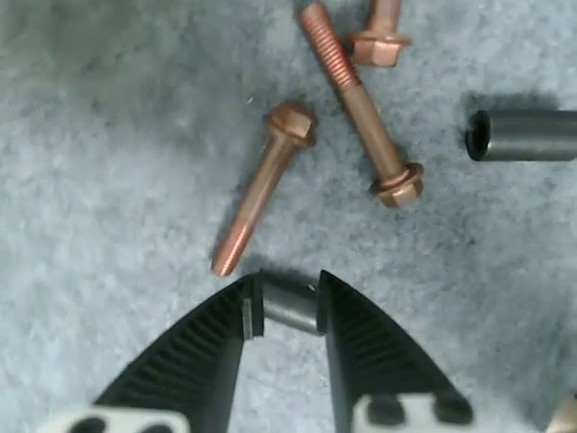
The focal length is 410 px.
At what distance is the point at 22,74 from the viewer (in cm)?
11.1

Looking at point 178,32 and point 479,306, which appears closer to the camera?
point 178,32

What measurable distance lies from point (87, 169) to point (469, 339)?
0.175 meters

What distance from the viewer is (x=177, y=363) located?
89 millimetres

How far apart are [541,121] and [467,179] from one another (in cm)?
2.9

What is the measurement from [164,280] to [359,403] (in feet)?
0.313

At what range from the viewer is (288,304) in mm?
147

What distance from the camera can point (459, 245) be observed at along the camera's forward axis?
0.533ft

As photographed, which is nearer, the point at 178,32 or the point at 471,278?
the point at 178,32

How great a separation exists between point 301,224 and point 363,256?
0.098 ft

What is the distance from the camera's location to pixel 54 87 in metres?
0.114

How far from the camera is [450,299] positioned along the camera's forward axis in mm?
176

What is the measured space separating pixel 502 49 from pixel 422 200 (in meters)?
0.054

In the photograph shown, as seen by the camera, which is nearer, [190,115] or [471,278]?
[190,115]

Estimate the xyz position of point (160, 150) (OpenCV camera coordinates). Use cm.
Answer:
(-3.7, -1.9, 12.7)

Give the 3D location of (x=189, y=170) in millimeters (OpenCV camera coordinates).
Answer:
(-29, -14, 131)

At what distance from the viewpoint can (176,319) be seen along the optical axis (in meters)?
0.162

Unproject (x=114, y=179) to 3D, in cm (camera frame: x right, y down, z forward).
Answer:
(-5.2, -1.1, 12.9)

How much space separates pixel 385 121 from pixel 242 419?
0.509ft

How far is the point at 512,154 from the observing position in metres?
0.130

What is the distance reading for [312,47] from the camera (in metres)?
0.117
